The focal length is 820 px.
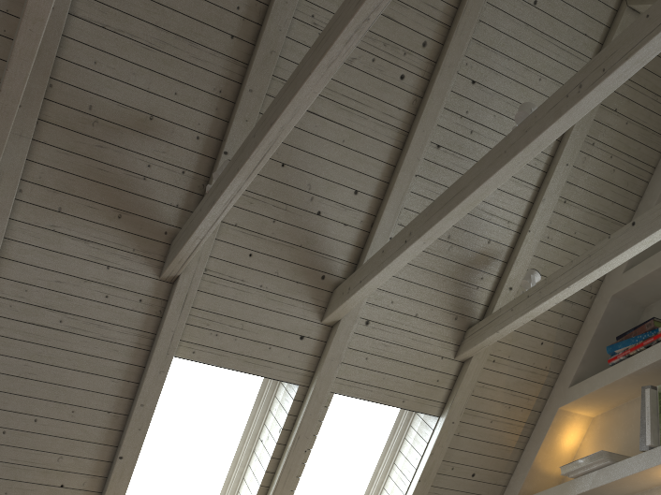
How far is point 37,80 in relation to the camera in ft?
7.92

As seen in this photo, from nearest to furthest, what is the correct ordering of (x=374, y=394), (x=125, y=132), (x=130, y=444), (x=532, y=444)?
(x=125, y=132) → (x=130, y=444) → (x=374, y=394) → (x=532, y=444)

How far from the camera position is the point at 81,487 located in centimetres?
282

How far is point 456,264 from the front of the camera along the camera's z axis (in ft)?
10.2

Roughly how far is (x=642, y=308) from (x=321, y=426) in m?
1.43

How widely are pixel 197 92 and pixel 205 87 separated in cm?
3

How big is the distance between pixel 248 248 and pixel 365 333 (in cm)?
57

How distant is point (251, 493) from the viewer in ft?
10.2

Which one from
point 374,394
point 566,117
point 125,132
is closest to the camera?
point 566,117

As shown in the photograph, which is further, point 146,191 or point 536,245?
point 536,245

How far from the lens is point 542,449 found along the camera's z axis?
11.1 feet

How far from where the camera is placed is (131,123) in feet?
8.43

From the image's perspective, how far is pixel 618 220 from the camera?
3.30 m

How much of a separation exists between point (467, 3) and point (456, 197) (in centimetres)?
77

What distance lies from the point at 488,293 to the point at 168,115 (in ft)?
4.51

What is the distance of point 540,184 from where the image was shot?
313 cm

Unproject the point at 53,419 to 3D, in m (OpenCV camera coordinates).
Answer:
(-0.91, 0.57, 2.72)

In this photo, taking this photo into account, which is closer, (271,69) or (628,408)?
(271,69)

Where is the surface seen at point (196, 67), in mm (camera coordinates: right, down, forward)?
(-404, -537, 2592)

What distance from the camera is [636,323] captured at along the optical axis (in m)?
3.38

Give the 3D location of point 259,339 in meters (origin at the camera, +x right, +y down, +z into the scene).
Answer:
(-0.25, 0.32, 2.90)

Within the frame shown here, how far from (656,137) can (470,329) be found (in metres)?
1.06

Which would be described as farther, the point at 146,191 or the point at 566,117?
the point at 146,191
